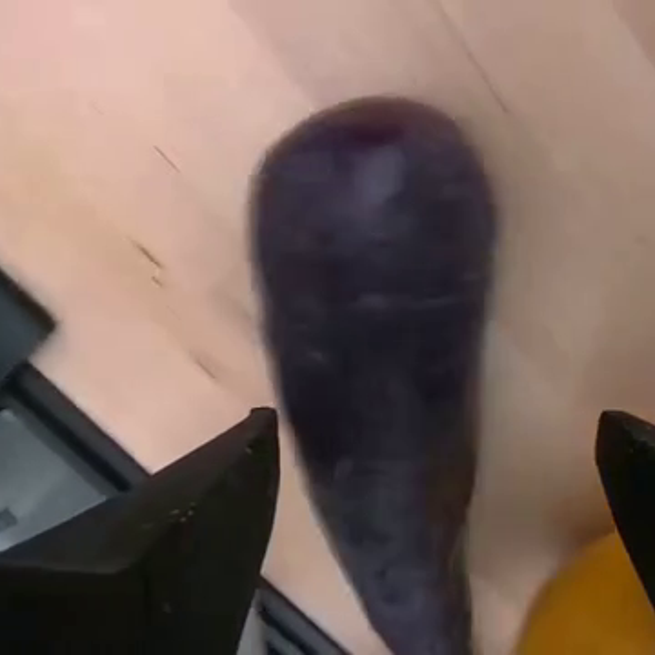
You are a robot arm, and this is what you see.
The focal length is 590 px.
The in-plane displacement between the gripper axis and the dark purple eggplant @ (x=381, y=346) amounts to 12 millimeters left and 22 millimeters up.
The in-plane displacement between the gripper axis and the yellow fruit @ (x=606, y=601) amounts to 28 millimeters right and 25 millimeters down.
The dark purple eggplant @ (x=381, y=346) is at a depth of 90 millimeters.
